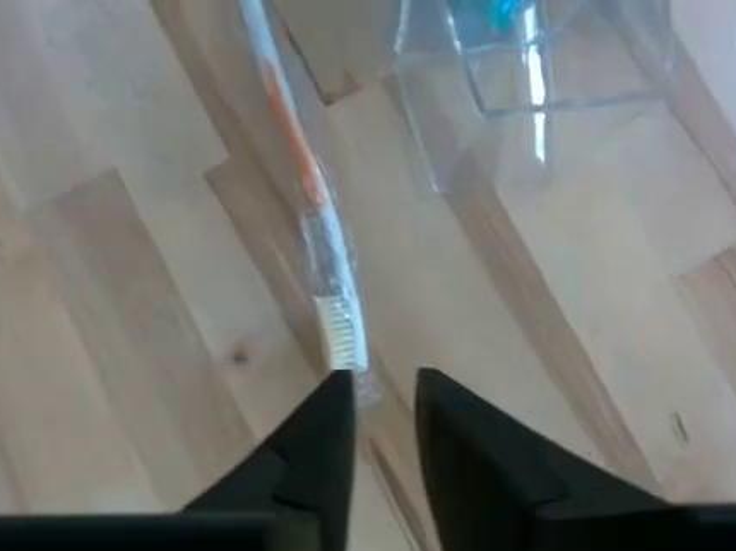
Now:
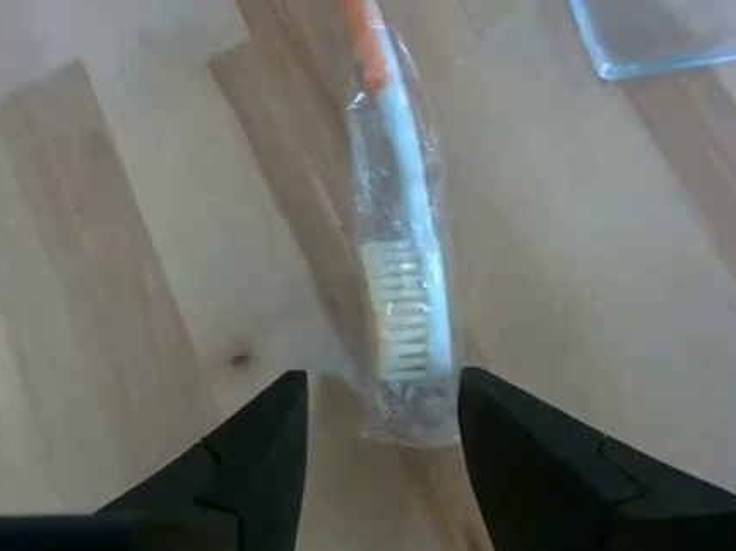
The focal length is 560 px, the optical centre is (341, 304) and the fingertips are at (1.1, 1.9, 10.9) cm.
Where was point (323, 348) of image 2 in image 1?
[289, 350]
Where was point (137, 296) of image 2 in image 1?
[171, 323]
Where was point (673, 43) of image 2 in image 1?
[472, 174]
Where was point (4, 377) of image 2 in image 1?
[88, 378]
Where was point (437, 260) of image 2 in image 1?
[353, 303]
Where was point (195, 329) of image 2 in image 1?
[210, 342]
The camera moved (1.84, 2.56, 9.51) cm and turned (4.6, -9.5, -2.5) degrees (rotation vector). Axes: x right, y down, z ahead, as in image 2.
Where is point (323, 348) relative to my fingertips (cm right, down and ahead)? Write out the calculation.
In image 1: (289, 350)
Lens distortion: small
Corrected for the turn = (289, 350) rotated by (-4.6, 9.5, 2.5) degrees = (379, 395)
Parallax in x = 379 - 323 = 56 px
Pixels from centre = 379 - 341 = 38 px
Depth = (focal length * move right - pixels from centre * move ahead) / parallax = (560 * 1.84 - 38 * 9.51) / 56 = (1030.4 - 361.38) / 56 = 669.02 / 56 = 11.9 cm
Right of the camera = (x - centre x) * depth / focal length = (323 - 341) * 11.9 / 560 = -0.4 cm
Down from the camera = (y - centre y) * depth / focal length = (348 - 304) * 11.9 / 560 = 0.9 cm
Offset = (right, down, depth) - fingertips = (-0.4, 0.9, 11.9) - (1.1, 1.9, 10.9) = (-1.5, -1.0, 1.0) cm
Between the fingers? maybe
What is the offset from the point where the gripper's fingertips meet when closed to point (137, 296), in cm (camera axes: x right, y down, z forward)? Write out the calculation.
In image 1: (171, 323)
Lens distortion: small
Corrected for the turn = (171, 323) rotated by (-4.6, 9.5, 2.5) degrees = (266, 362)
Parallax in x = 266 - 137 = 129 px
Pixels from centre = 266 - 341 = -75 px
Depth = (focal length * move right - pixels from centre * move ahead) / parallax = (560 * 1.84 - (-75) * 9.51) / 129 = (1030.4 - (-713.25)) / 129 = 1743.65 / 129 = 13.5 cm
Right of the camera = (x - centre x) * depth / focal length = (137 - 341) * 13.5 / 560 = -4.9 cm
Down from the camera = (y - centre y) * depth / focal length = (296 - 304) * 13.5 / 560 = -0.2 cm
Offset = (right, down, depth) - fingertips = (-4.9, -0.2, 13.5) - (1.1, 1.9, 10.9) = (-6.0, -2.1, 2.6) cm
Between the fingers? no
